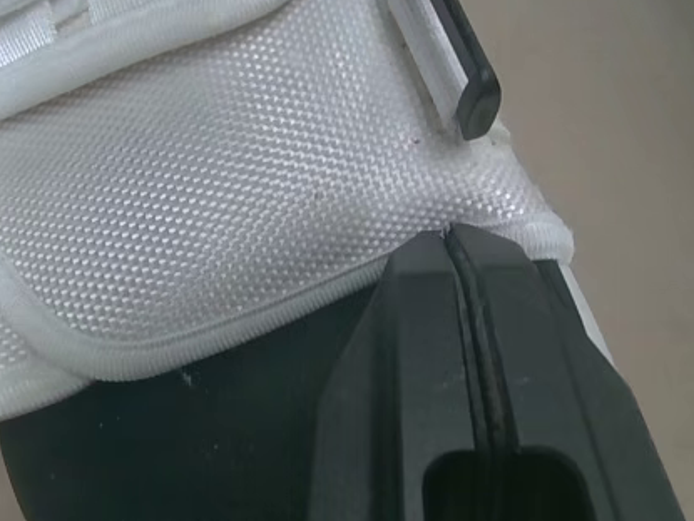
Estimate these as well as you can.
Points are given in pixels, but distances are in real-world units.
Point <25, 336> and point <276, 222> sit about 4.7cm from each other.
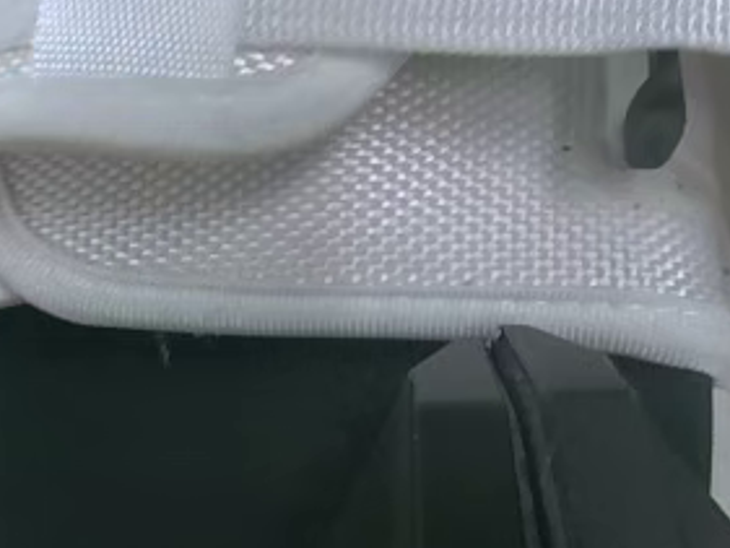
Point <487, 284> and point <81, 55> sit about 4.5cm from each other.
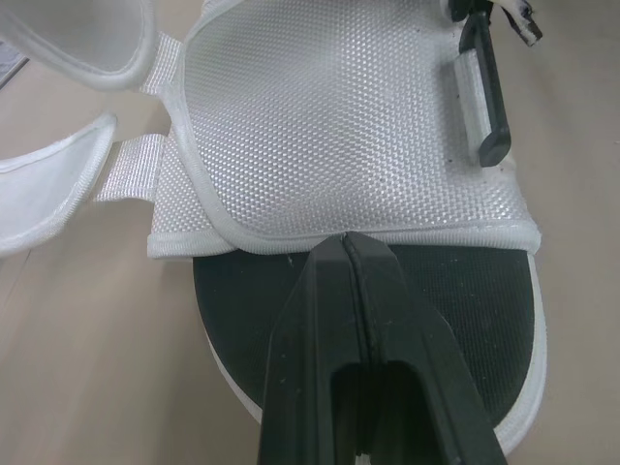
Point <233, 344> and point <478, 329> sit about 6.4cm from each other.
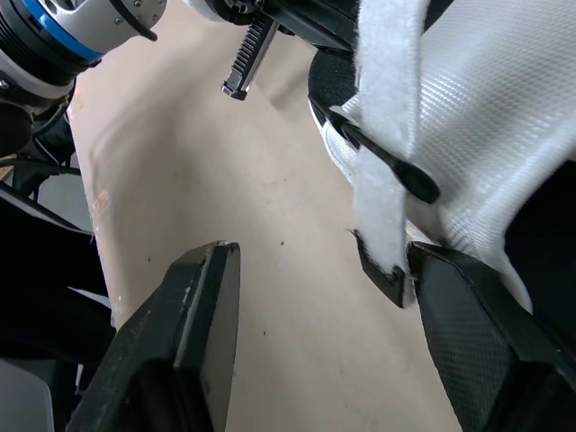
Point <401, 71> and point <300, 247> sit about 12.2cm from each other.
